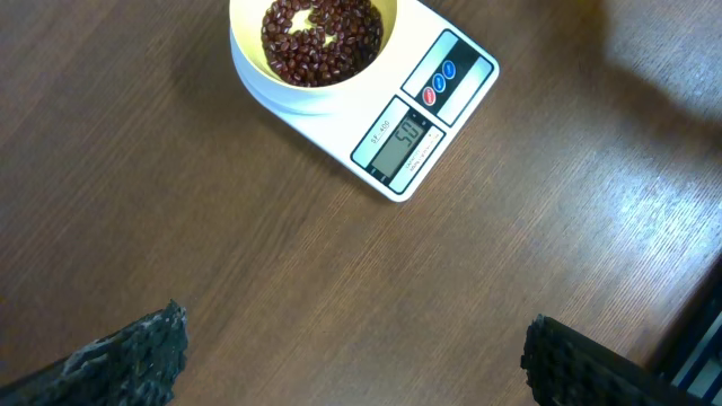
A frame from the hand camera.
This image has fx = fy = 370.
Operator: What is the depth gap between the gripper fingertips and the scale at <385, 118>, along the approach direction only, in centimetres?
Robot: Roughly 24.0 cm.
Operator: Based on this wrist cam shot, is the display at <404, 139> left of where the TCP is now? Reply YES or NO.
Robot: NO.
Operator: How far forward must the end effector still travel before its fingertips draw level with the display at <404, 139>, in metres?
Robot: 0.234 m more.
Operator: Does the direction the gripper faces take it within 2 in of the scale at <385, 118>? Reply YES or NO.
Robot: YES.
